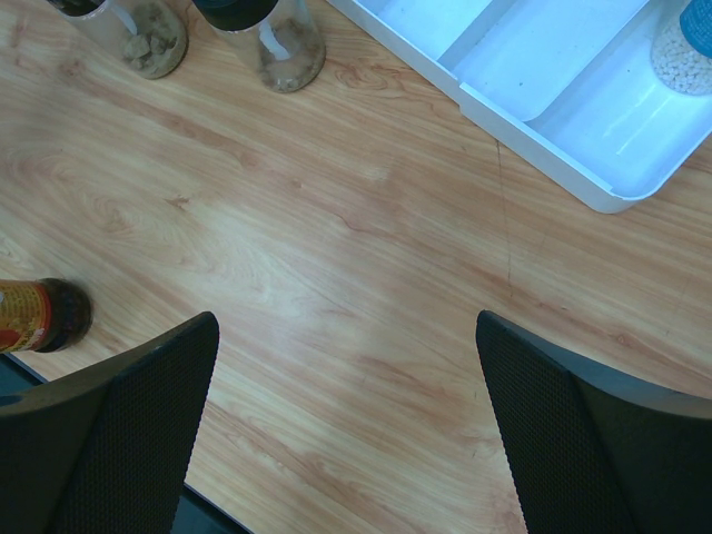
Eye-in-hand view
The off-center distance of the jar at (273, 33) from the gripper centerline is 5.3 centimetres left.
The axial distance from the jaws to the jar at (273, 33) is 22.9 centimetres.
